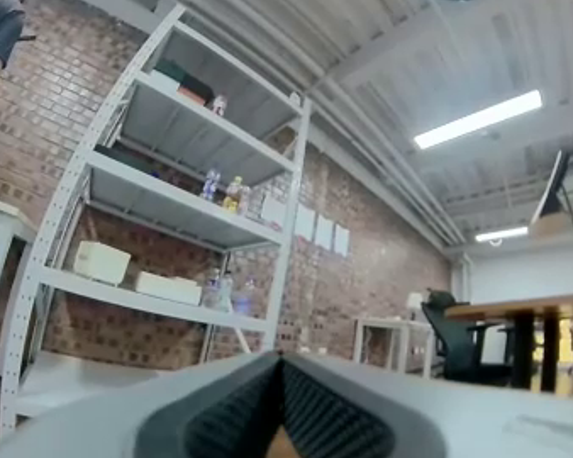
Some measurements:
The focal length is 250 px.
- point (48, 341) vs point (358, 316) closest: point (48, 341)
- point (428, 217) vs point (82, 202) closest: point (82, 202)
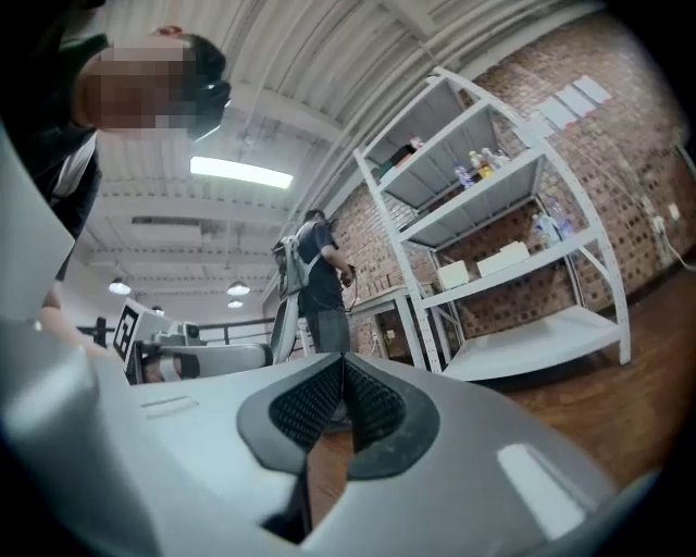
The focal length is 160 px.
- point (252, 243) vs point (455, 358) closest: point (455, 358)
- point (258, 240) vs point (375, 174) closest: point (375, 174)
